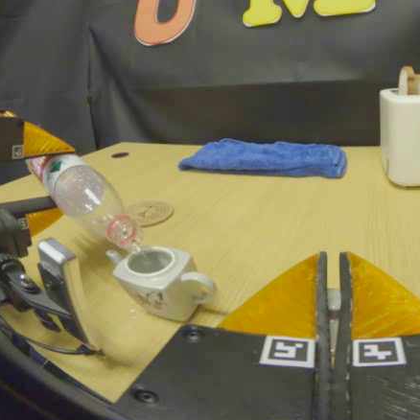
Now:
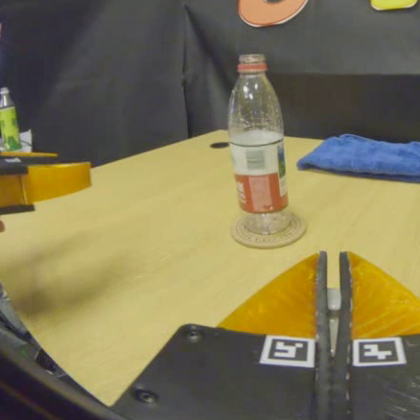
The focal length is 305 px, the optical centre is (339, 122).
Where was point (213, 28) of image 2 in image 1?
[112, 47]
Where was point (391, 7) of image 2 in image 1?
[259, 23]
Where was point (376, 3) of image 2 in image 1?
[246, 20]
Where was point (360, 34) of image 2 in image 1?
[233, 48]
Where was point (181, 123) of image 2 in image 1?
[89, 137]
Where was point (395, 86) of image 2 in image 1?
[262, 94]
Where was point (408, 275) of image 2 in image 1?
[239, 242]
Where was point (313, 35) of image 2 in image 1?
[194, 52]
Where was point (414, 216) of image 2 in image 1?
[260, 201]
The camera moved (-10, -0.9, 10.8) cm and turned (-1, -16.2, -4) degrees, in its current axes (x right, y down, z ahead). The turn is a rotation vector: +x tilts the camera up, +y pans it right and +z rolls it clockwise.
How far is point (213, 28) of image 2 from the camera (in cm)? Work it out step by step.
Match in image 1: (112, 47)
Lens distortion: too large to triangulate
Depth by eye ≈ 93.9 cm
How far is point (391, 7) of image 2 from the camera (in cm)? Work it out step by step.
Match in image 1: (259, 23)
Lens distortion: too large to triangulate
Depth by eye ≈ 66.8 cm
